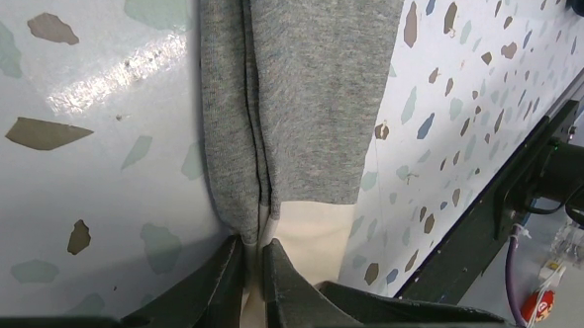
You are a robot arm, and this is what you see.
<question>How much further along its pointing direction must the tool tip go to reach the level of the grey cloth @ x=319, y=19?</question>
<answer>4.5 centimeters</answer>
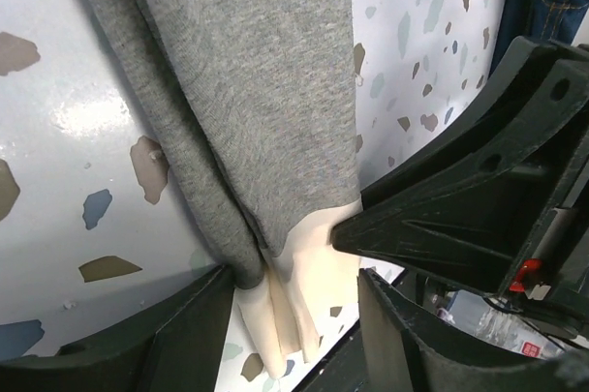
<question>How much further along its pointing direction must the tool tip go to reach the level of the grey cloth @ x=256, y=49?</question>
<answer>3.9 centimeters</answer>
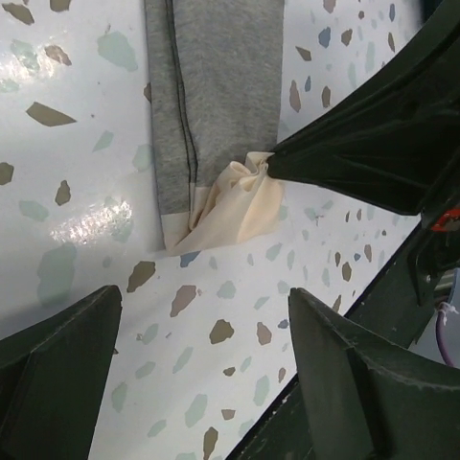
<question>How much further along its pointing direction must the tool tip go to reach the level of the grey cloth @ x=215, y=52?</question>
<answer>11.3 centimeters</answer>
